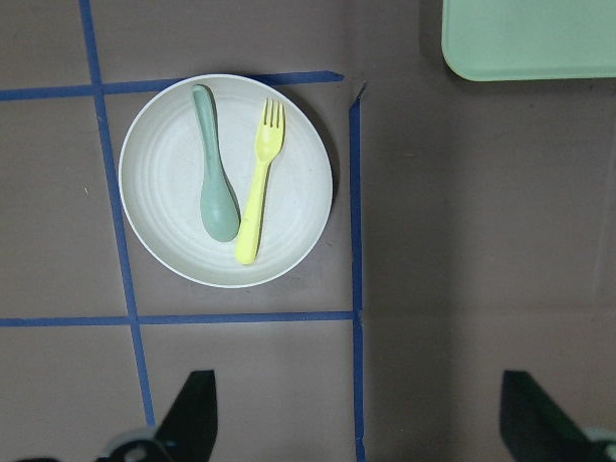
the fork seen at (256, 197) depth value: 18 in.
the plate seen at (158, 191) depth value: 18 in.
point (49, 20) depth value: 17 in.
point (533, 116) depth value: 17 in.
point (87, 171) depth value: 18 in.
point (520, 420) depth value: 5 in.
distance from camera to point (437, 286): 19 in.
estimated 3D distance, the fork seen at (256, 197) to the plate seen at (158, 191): 4 in.
